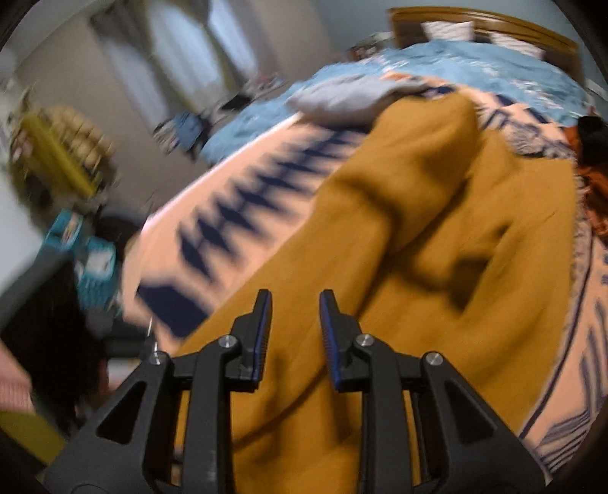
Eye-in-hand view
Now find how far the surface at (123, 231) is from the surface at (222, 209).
The real-world distance between the surface at (222, 209) and the surface at (123, 231) is approximately 129.8 cm.
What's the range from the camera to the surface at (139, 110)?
From the viewpoint of this photo, the surface at (139, 110) is 173.9 cm away.
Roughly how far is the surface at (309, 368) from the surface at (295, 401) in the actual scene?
Going straight from the surface at (309, 368) to the surface at (295, 401) covers 2.8 cm.
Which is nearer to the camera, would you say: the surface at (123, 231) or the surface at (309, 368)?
In the comparison between the surface at (123, 231) and the surface at (309, 368), the closer to the camera is the surface at (309, 368).
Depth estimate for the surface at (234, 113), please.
The depth of the surface at (234, 113) is 211.5 cm.
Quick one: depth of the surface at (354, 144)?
The surface at (354, 144) appears at a camera distance of 33.1 cm.
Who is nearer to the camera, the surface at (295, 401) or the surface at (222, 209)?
Between the surface at (295, 401) and the surface at (222, 209), the one that comes first in depth is the surface at (295, 401).
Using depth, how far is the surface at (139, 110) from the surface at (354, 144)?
A straight line from the surface at (139, 110) to the surface at (354, 144) would be 249.8 cm long.
